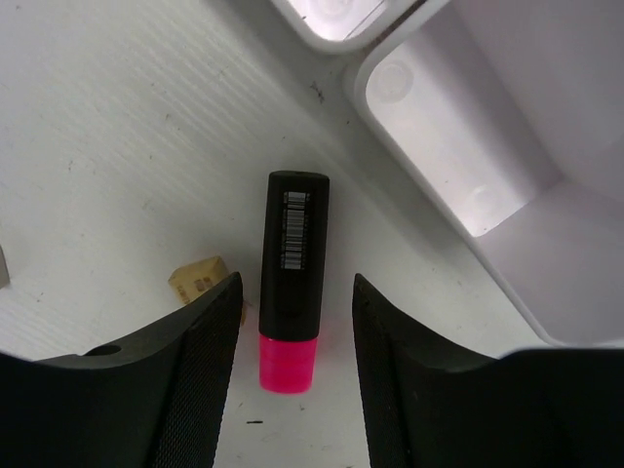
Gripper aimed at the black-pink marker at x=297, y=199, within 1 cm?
No.

